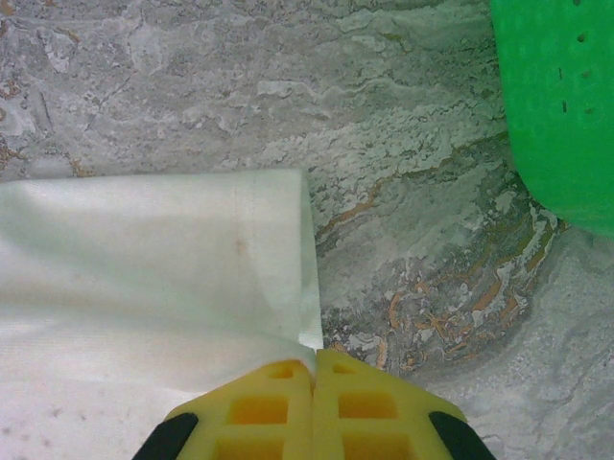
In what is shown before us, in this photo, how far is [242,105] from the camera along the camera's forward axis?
12.8cm

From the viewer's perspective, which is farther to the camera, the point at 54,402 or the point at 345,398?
the point at 54,402

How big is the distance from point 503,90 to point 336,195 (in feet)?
0.211

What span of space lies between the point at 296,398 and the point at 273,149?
0.085 meters

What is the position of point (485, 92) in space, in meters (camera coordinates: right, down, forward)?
(0.062, -0.048, 0.129)

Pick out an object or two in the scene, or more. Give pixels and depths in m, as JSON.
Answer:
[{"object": "green basket", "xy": [561, 105], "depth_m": 0.093}]

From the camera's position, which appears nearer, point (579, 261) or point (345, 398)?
point (345, 398)

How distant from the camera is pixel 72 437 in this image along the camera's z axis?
0.138 m

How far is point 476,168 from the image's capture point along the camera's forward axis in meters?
0.131

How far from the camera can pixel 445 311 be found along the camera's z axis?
0.447 feet

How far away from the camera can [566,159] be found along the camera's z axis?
0.097 m

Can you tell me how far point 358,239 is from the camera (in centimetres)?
13.3

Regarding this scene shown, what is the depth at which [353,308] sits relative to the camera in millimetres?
135

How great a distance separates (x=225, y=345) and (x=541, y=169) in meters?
0.107

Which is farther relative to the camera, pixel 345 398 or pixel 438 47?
pixel 438 47

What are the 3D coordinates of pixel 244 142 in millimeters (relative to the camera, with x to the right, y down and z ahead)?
(-22, -30, 129)

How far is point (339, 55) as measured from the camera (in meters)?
0.127

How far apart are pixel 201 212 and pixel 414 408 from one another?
86 mm
